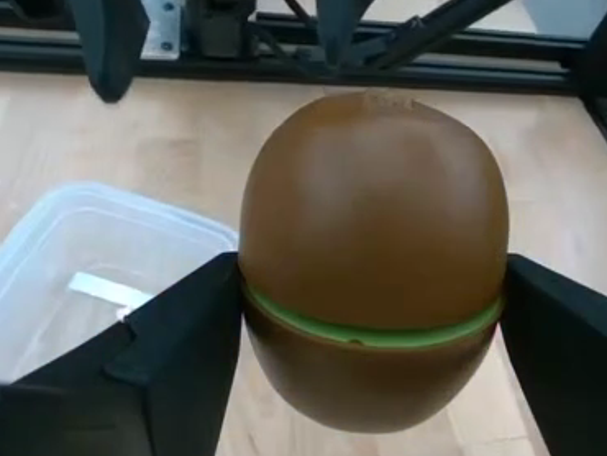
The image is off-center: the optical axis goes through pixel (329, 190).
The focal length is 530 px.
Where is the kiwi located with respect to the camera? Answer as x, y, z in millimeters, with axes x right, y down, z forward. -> [7, 9, 81]
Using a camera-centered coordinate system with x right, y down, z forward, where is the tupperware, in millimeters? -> [-164, 59, 307]
